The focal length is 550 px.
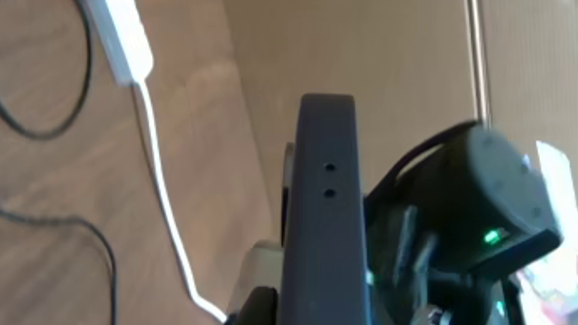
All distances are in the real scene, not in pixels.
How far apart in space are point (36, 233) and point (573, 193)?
933 millimetres

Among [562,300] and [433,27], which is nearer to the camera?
[433,27]

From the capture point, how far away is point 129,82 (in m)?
0.629

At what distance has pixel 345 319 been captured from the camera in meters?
0.072

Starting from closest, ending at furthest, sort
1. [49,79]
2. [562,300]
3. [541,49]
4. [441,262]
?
[441,262]
[49,79]
[541,49]
[562,300]

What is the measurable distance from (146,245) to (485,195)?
477 millimetres

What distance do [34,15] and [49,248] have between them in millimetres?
207

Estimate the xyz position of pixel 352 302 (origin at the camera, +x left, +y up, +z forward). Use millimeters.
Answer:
(-8, -19, 74)

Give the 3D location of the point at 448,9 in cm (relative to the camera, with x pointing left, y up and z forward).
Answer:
(-27.6, 26.6, 92.3)

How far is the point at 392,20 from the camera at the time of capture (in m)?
0.946

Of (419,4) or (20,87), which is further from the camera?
(419,4)

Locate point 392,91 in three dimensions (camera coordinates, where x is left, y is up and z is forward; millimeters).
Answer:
(-192, 132, 997)

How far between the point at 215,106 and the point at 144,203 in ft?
0.971

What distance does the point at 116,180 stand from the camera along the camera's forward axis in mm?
585

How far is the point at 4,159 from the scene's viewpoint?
17.01 inches

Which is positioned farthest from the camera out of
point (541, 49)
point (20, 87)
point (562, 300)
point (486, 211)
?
point (562, 300)

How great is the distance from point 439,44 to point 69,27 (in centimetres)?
64.5

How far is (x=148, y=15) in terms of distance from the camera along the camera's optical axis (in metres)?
0.694

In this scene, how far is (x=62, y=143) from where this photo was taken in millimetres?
505

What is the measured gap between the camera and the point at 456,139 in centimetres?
25.2

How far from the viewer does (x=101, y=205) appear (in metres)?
0.557

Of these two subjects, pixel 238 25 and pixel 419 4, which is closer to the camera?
pixel 419 4

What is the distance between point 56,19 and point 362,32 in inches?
22.97
